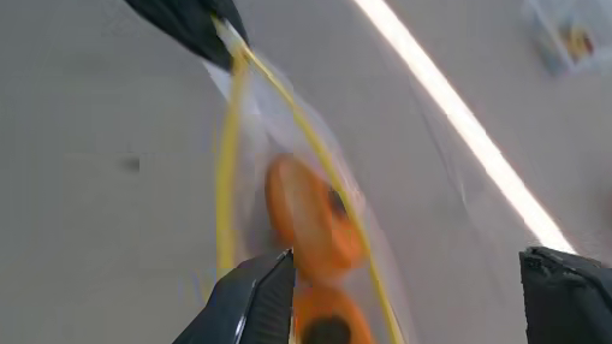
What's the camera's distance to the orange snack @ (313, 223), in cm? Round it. 25
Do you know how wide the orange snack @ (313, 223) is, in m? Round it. 0.04
